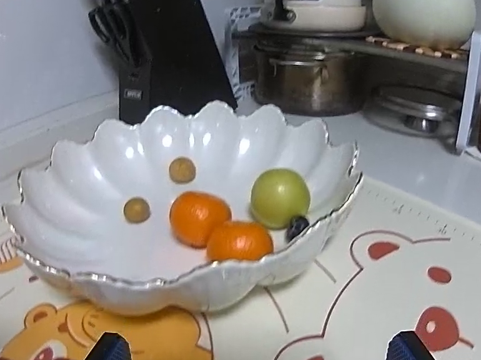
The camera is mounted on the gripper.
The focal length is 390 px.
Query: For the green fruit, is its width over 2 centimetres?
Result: yes
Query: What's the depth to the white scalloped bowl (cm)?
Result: 30
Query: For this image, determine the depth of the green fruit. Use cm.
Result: 29
